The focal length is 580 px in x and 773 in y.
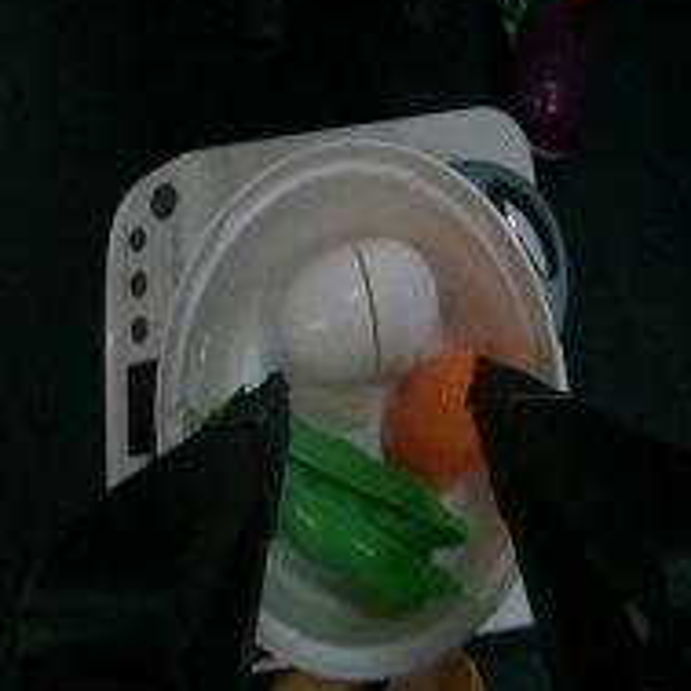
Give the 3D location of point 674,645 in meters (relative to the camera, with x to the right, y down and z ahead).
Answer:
(0.041, 0.028, 0.071)

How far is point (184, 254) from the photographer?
0.820 ft

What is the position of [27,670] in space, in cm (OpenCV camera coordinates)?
(-3.9, 3.0, 7.2)

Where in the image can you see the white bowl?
[360, 407]

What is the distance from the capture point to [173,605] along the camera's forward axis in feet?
0.23

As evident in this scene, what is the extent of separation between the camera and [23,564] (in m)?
0.26

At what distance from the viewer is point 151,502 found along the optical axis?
8.8 cm

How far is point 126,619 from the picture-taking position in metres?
0.07

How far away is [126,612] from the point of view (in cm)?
7.1

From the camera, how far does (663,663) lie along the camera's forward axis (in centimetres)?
7.2

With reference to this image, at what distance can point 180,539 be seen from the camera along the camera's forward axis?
3.15 inches
